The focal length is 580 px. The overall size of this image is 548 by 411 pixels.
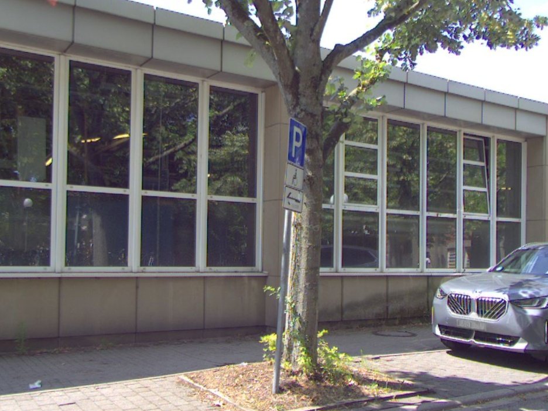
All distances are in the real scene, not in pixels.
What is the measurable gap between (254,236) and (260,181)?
3.07 ft

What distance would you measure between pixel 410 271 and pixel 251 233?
3811mm

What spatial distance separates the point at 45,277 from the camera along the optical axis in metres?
7.80

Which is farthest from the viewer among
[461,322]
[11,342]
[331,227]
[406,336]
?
[331,227]

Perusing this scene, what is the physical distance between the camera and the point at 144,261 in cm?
972

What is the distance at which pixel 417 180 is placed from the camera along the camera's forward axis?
1254 centimetres

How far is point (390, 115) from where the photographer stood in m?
12.2

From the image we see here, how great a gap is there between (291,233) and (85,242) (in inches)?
184

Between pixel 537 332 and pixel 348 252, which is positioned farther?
pixel 348 252

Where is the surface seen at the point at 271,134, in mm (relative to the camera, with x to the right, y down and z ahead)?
(-53, -1147, 9939)

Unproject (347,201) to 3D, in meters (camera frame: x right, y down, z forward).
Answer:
(1.39, -0.06, 11.36)

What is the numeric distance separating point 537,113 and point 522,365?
806 cm

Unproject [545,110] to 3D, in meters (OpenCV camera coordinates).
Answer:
(6.30, -2.10, 14.31)

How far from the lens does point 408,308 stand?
12.0 metres

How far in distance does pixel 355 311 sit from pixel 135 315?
4480 millimetres

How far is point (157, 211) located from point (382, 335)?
14.3 ft

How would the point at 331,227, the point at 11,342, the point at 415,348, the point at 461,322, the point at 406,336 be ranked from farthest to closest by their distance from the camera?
the point at 331,227, the point at 406,336, the point at 415,348, the point at 461,322, the point at 11,342

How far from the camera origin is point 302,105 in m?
6.10

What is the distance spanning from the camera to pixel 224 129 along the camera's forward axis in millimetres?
11132

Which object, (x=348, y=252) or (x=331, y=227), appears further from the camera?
(x=348, y=252)

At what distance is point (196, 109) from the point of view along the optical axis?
31.2 ft

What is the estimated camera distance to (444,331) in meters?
8.33

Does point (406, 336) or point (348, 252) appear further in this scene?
point (348, 252)
